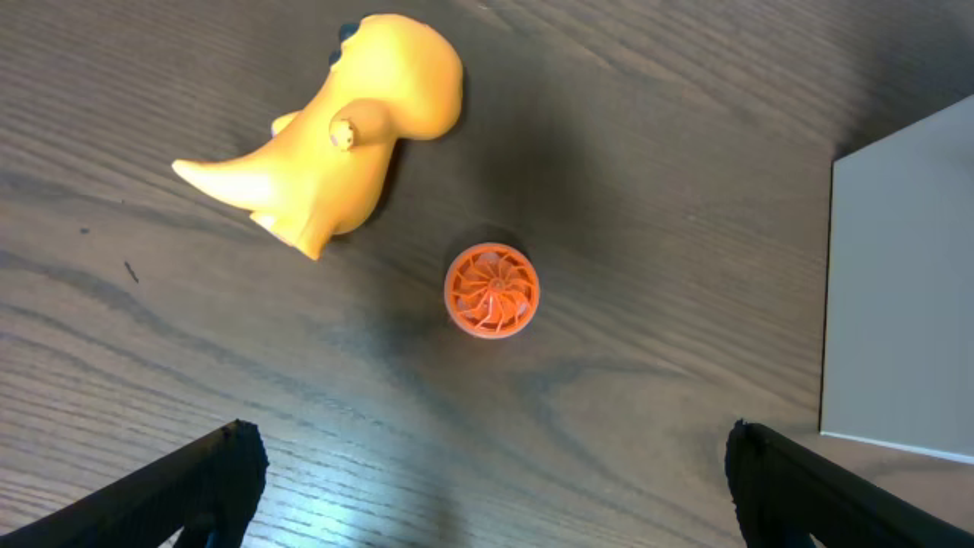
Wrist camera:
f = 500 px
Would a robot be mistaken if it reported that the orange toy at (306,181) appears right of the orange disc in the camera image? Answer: yes
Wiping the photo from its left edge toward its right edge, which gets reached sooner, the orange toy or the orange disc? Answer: the orange toy
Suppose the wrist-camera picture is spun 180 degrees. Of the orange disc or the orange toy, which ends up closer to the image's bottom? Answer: the orange toy
